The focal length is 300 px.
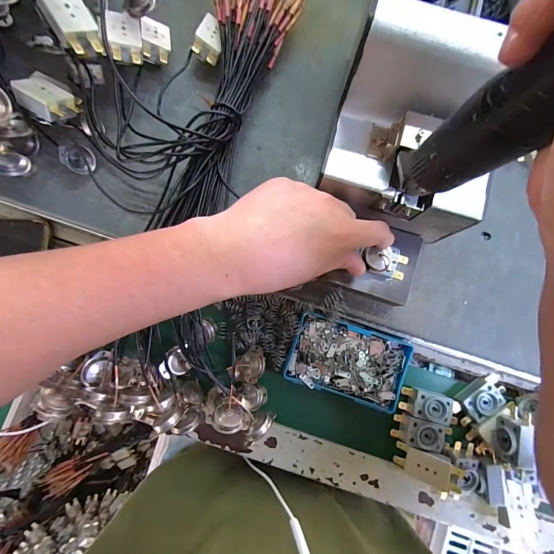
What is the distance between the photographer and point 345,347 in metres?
0.306

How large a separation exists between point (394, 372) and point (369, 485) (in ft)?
0.392

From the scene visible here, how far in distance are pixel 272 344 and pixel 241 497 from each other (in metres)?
0.154

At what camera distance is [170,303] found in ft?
0.555

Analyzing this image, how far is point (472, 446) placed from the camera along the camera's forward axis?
0.299m

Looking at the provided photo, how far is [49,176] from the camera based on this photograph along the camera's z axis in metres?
0.304

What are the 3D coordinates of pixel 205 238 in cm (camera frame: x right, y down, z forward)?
(-4.3, -2.3, 17.9)

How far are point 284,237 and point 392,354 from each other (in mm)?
190

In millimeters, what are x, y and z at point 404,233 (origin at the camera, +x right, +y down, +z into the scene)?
(120, -40, 280)

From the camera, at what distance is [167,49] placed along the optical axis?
29.6cm

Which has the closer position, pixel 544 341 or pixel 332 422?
pixel 544 341

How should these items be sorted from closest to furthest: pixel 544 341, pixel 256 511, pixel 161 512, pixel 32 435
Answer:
pixel 544 341
pixel 161 512
pixel 256 511
pixel 32 435

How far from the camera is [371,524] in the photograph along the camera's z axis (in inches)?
12.49

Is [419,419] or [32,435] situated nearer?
[419,419]

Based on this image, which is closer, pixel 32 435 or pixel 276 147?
pixel 276 147

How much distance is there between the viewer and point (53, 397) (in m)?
0.232

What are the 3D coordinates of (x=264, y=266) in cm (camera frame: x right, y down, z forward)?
(-0.8, -0.6, 18.5)

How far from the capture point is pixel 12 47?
307mm

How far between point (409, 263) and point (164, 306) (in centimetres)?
21.5

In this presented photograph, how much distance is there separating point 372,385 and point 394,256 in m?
0.130

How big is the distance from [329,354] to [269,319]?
71 millimetres

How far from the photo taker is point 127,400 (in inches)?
9.42

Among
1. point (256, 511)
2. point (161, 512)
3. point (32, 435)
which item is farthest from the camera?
point (32, 435)
